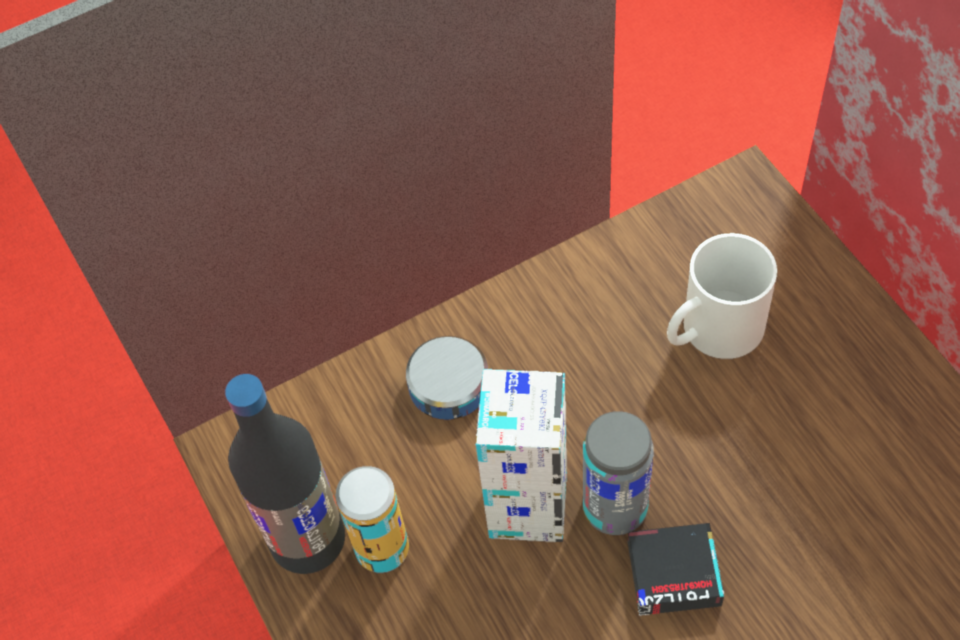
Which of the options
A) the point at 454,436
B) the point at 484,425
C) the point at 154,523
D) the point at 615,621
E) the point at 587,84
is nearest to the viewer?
the point at 484,425

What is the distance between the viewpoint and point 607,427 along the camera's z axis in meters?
1.239

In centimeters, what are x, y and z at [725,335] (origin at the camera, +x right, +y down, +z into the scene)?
(25.0, 1.6, 139.9)

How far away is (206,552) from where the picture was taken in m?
2.371

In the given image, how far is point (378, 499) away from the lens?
1.230m

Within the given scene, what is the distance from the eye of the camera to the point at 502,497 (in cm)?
126.3

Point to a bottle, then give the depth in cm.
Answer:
(283, 481), 117.9 cm

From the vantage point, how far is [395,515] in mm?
1258

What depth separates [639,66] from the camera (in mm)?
2893

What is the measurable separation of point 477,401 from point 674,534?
0.245 metres

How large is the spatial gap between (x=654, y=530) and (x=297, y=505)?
0.343m

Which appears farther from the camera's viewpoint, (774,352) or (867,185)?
(867,185)

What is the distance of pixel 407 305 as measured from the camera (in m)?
2.071

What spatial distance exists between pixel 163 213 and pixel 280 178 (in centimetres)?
15.2

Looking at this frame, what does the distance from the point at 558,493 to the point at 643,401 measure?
0.691ft

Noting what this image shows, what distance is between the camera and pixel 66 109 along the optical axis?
56.97 inches

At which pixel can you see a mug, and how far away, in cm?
[731, 281], 146.0 cm

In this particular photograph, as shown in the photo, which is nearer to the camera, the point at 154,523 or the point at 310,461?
the point at 310,461

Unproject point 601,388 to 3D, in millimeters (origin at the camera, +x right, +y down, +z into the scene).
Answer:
(126, 71, 1428)
